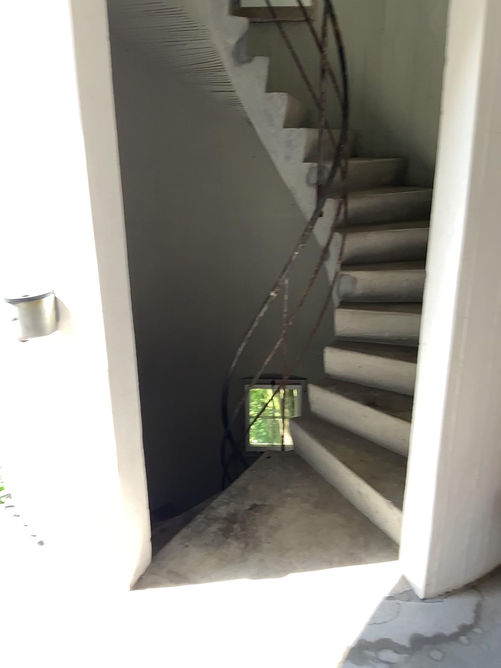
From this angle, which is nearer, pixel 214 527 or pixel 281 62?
pixel 214 527

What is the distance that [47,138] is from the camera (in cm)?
166

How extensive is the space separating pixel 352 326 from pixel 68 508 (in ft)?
5.61

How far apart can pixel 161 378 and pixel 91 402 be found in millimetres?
2544

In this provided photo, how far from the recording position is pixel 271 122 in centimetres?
321

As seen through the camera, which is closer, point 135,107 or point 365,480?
point 365,480

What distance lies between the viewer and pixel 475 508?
2.03 metres

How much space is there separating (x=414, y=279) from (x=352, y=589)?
1706 mm

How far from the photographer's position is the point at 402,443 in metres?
2.63

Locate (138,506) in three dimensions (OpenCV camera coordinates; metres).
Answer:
(-0.41, 0.67, 2.06)

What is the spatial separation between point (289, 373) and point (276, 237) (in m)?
1.14

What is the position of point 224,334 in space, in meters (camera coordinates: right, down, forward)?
(-0.21, 0.06, 4.62)

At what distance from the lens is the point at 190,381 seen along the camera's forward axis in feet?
15.1

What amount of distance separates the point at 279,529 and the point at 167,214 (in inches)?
100.0

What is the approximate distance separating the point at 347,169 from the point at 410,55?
0.91 m

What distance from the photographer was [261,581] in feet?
6.98

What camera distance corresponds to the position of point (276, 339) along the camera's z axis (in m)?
4.67

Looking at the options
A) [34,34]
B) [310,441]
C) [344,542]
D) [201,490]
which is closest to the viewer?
[34,34]

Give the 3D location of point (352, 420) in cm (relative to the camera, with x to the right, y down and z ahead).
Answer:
(52, 47, 281)

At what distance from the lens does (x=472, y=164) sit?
1.59 meters

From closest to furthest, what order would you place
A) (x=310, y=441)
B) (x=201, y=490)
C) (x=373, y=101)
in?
(x=310, y=441) < (x=373, y=101) < (x=201, y=490)

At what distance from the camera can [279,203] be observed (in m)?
4.41

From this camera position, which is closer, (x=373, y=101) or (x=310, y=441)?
(x=310, y=441)
